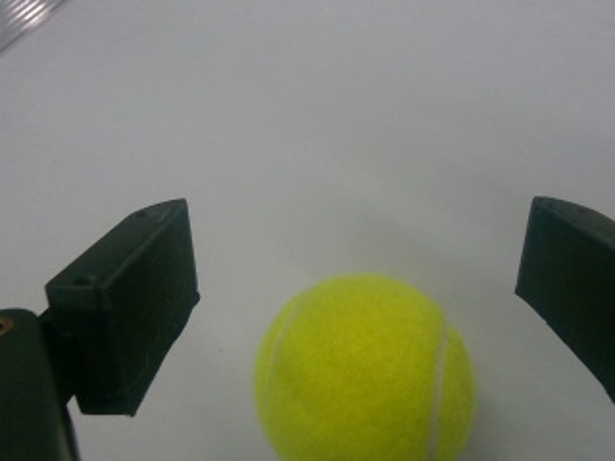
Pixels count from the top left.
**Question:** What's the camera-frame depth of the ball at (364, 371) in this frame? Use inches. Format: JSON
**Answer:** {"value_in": 4.2}

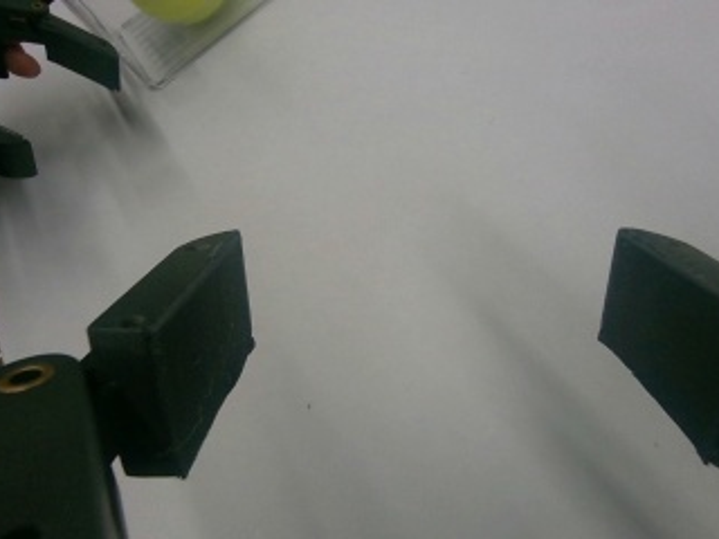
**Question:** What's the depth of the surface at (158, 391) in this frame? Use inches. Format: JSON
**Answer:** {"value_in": 2.8}

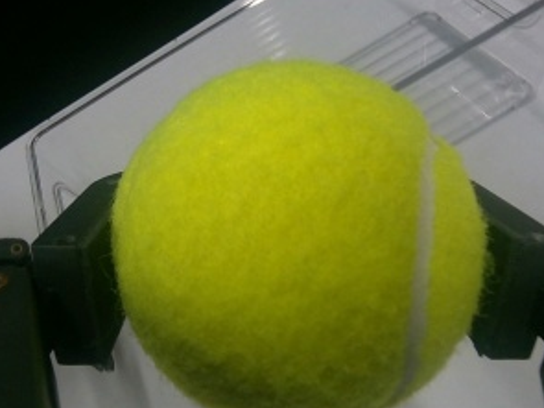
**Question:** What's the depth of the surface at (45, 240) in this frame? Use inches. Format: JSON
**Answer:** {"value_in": 2.7}

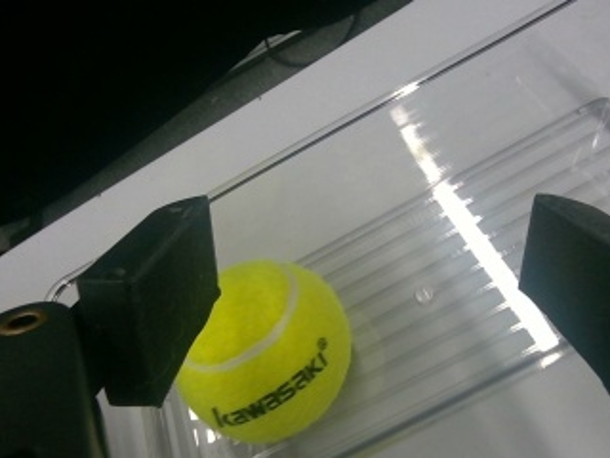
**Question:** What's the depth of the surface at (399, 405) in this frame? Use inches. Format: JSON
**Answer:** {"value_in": 6.7}

